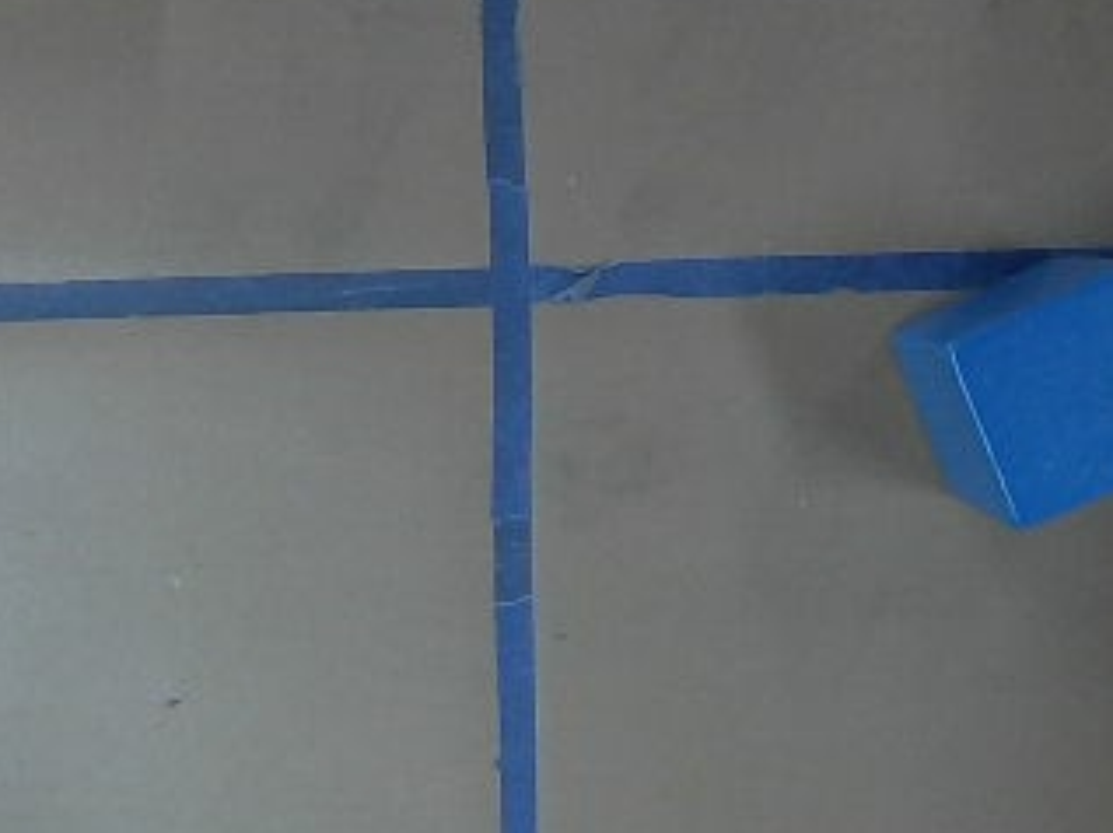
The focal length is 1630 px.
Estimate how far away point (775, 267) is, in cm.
42.2
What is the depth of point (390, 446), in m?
0.431
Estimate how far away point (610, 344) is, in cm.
42.6
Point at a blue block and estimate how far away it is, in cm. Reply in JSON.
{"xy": [1044, 379], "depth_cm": 37.5}
